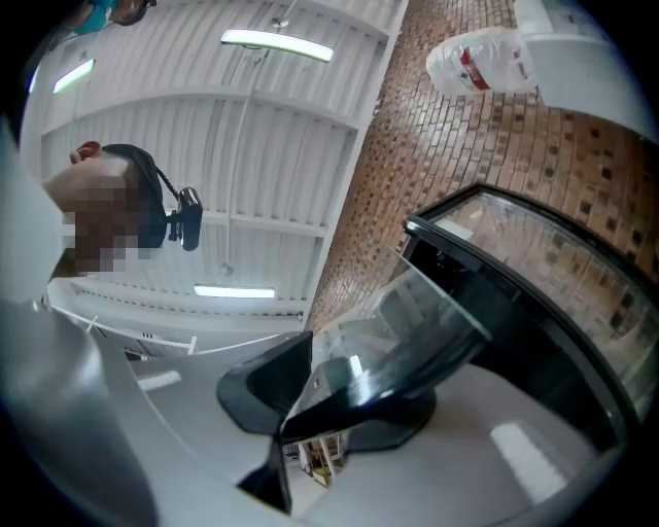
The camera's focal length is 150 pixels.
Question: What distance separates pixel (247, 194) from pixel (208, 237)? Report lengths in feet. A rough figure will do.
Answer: around 3 ft

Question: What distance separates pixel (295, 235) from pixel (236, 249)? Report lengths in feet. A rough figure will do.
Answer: around 3 ft

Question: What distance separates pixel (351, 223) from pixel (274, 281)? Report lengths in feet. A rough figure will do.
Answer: around 6 ft

